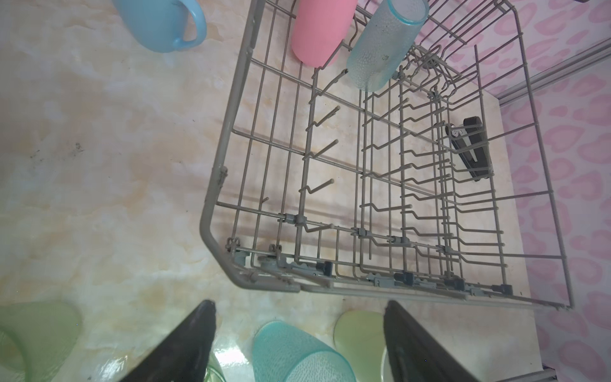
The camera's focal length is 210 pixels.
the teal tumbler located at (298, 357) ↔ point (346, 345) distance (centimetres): 12.9
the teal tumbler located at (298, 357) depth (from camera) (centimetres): 17.6
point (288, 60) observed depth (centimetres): 36.3
